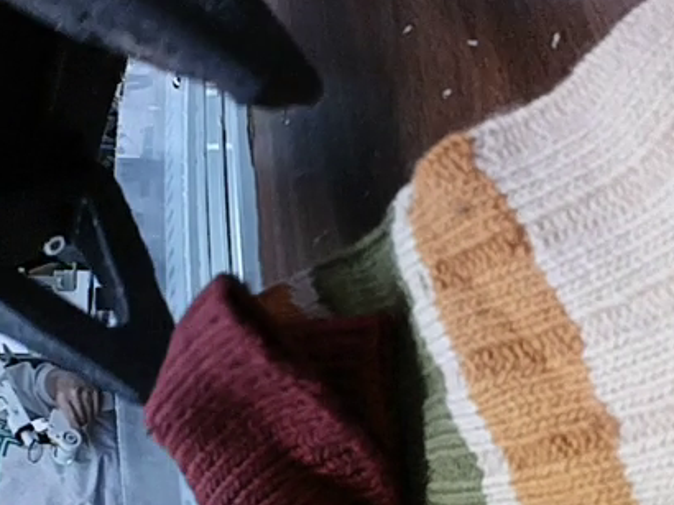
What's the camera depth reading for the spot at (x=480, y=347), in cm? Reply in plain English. From where the picture was taken, the spot at (x=480, y=347) is about 7.4 cm away.
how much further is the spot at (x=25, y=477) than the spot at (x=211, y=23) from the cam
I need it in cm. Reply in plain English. With the spot at (x=211, y=23) set to zero depth, the spot at (x=25, y=477) sits at 83.3 cm.
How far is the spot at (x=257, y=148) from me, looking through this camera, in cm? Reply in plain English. Looking through the camera, the spot at (x=257, y=148) is about 18.5 cm away.
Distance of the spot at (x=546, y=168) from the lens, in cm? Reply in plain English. From the lens, the spot at (x=546, y=168) is about 6.6 cm away.
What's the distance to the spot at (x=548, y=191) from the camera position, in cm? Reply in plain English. The spot at (x=548, y=191) has a depth from the camera of 6.5 cm.
